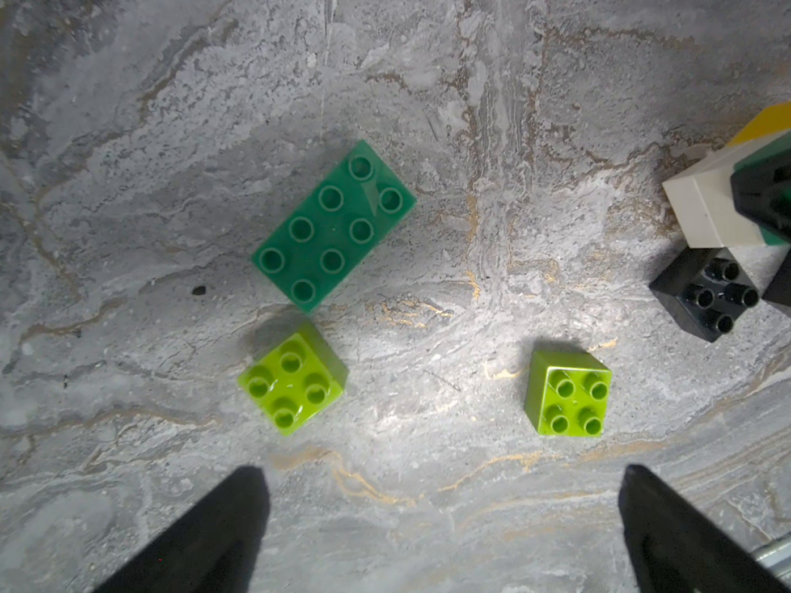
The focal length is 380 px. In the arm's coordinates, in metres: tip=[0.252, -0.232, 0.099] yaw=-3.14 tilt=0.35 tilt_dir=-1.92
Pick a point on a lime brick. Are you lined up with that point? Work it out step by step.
Lime brick: at (295, 382)
Going straight down, the gripper lands at: (421, 365)
Offset right in the picture ~ -0.052 m
Offset up in the picture ~ 0.002 m
Picture right, in the arm's axes = (cos(yaw), sin(yaw)) = (cos(-3.14), sin(-3.14)) = (-1.000, -0.002)
Picture up, in the arm's axes = (-sin(yaw), cos(yaw)) = (0.002, -1.000)
Move = offset right * picture right + offset up * picture up = -0.052 * (-1.000, -0.002) + 0.002 * (0.002, -1.000) = (0.052, -0.002) m
Target = tip + move = (0.252, -0.232) + (0.052, -0.002) = (0.304, -0.234) m
Distance to move = sqrt(0.052**2 + (-0.002)**2) = 0.052 m
Lined up (within 0.02 m)? 0.052 >= 0.02, so no
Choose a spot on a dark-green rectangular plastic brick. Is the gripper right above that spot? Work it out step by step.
Dark-green rectangular plastic brick: at (363, 200)
Going straight down, the gripper lands at: (421, 365)
Offset right in the picture ~ -0.023 m
Offset up in the picture ~ 0.070 m
Picture right, in the arm's axes = (cos(yaw), sin(yaw)) = (cos(-3.14), sin(-3.14)) = (-1.000, -0.002)
Picture up, in the arm's axes = (-sin(yaw), cos(yaw)) = (0.002, -1.000)
Move = offset right * picture right + offset up * picture up = -0.023 * (-1.000, -0.002) + 0.070 * (0.002, -1.000) = (0.023, -0.070) m
Target = tip + move = (0.252, -0.232) + (0.023, -0.070) = (0.275, -0.302) m
Distance to move = sqrt(0.023**2 + (-0.070)**2) = 0.074 m
Lined up (within 0.02 m)? 0.074 >= 0.02, so no
